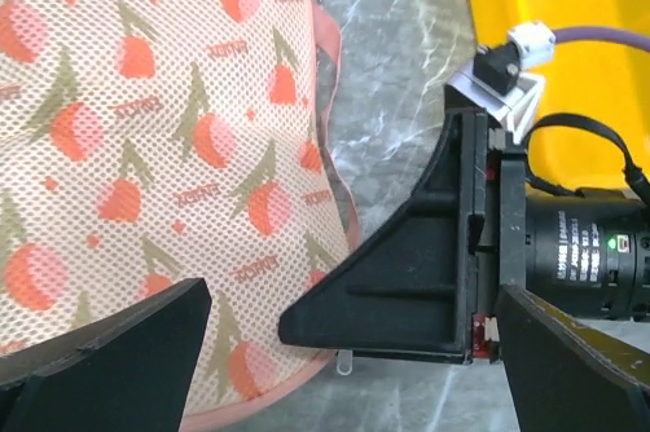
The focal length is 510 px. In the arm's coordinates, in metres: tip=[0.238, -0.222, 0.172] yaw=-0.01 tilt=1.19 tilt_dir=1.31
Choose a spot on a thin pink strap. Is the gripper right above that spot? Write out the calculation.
Thin pink strap: at (328, 32)
Going straight down, the gripper lands at: (240, 315)
Offset right in the image ≈ 0.058 m
Offset up in the image ≈ 0.195 m
Image right, in the arm's axes = (cos(yaw), sin(yaw)) = (cos(-0.01), sin(-0.01)) = (1.000, -0.010)
Image up, in the arm's axes = (-sin(yaw), cos(yaw)) = (0.010, 1.000)
Move = offset right × image right + offset up × image up = 0.058 × (1.000, -0.010) + 0.195 × (0.010, 1.000) = (0.060, 0.194) m
Goal = tip + move = (0.238, -0.222) + (0.060, 0.194) = (0.298, -0.028) m
Distance to move = √(0.060² + 0.194²) = 0.203 m
Lined up (within 0.02 m)? 0.203 ≥ 0.02, so no
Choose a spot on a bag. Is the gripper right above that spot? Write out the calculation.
Bag: at (141, 155)
Going straight down, the gripper lands at: (240, 315)
Offset right in the image ≈ -0.049 m
Offset up in the image ≈ 0.076 m
Image right, in the arm's axes = (cos(yaw), sin(yaw)) = (cos(-0.01), sin(-0.01)) = (1.000, -0.010)
Image up, in the arm's axes = (-sin(yaw), cos(yaw)) = (0.010, 1.000)
Move = offset right × image right + offset up × image up = -0.049 × (1.000, -0.010) + 0.076 × (0.010, 1.000) = (-0.048, 0.076) m
Goal = tip + move = (0.238, -0.222) + (-0.048, 0.076) = (0.190, -0.146) m
Distance to move = √((-0.048)² + 0.076²) = 0.090 m
Lined up (within 0.02 m)? 0.090 ≥ 0.02, so no
